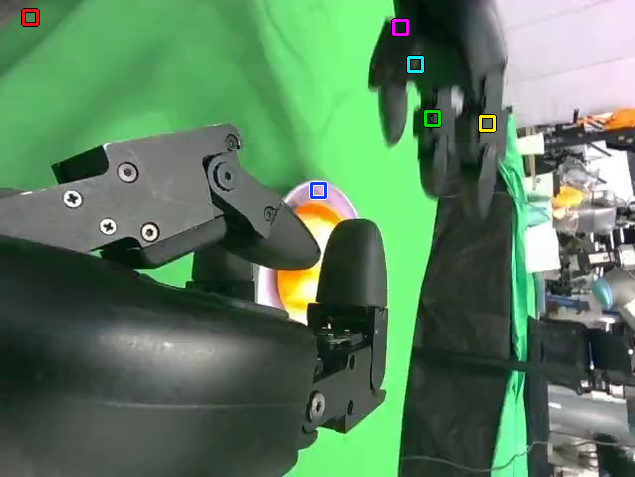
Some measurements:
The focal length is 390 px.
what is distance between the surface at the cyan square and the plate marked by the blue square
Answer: About 0.128 meters apart.
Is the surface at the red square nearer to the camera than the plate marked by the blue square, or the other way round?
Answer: the surface at the red square
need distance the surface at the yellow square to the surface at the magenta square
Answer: Estimated: 0.079 meters.
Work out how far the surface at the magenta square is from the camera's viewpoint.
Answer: Its depth is about 0.236 meters.
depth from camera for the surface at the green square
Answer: It's roughly 0.251 meters from the lens.
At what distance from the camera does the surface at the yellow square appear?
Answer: Around 0.236 meters.
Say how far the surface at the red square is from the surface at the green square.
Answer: About 0.224 meters apart.
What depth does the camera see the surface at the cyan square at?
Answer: I'd estimate 0.241 meters.
